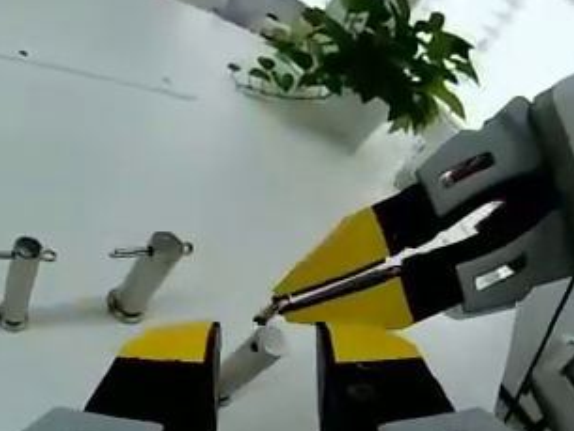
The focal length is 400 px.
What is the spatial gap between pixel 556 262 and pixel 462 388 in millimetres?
323

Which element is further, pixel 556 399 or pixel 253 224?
pixel 556 399

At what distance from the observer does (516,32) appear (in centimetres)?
207.2

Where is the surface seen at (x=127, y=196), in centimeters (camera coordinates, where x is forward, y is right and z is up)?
(30.6, -12.9, 1.3)

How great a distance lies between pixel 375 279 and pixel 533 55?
261.3 centimetres

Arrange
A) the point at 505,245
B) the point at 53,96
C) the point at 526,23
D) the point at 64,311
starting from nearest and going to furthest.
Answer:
the point at 505,245 → the point at 64,311 → the point at 53,96 → the point at 526,23

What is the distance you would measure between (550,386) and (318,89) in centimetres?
169.9

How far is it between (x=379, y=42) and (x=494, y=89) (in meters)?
1.895

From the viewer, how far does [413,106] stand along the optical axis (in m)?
0.772

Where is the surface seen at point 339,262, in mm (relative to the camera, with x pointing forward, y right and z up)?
(145, 19, -17)

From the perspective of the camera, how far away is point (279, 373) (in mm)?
271

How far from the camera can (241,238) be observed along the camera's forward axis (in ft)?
1.206

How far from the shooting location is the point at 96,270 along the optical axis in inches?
9.26

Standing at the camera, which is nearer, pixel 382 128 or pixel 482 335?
pixel 482 335

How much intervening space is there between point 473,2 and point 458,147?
2.773 meters

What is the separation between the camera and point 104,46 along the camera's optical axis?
484 mm

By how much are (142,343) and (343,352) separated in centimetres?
4.9

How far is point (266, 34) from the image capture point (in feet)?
5.282

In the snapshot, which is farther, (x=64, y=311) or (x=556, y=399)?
(x=556, y=399)

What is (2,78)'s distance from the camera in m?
0.290

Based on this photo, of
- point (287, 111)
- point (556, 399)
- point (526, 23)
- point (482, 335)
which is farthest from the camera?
point (526, 23)

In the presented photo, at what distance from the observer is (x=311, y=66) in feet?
2.488

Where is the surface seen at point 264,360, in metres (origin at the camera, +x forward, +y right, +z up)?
(0.196, -0.011, -0.075)
